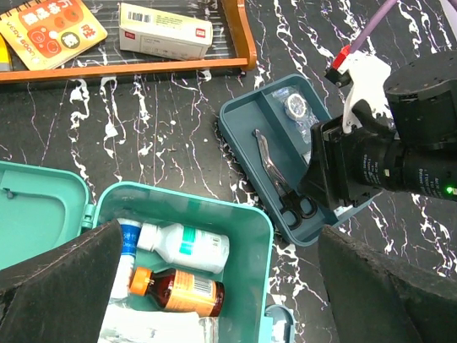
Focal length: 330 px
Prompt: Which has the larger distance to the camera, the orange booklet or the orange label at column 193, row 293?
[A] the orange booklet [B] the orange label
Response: A

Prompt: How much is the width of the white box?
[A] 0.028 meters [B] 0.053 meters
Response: B

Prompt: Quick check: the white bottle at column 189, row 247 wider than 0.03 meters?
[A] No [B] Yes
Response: B

